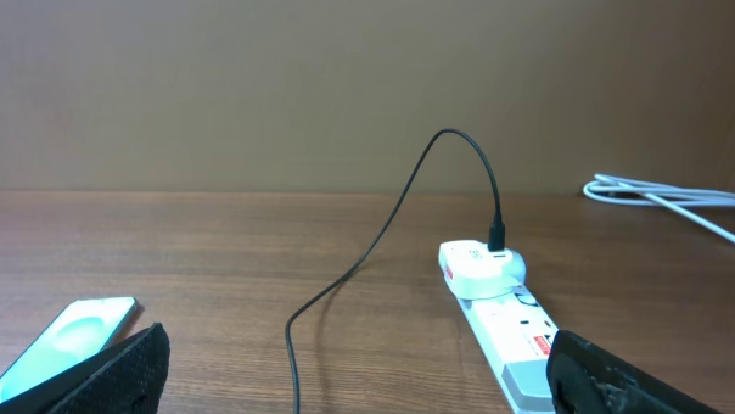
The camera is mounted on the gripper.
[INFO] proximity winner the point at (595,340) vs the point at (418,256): point at (595,340)
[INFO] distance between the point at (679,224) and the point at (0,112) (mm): 1043
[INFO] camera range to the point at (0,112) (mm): 623
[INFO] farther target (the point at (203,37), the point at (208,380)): point at (203,37)
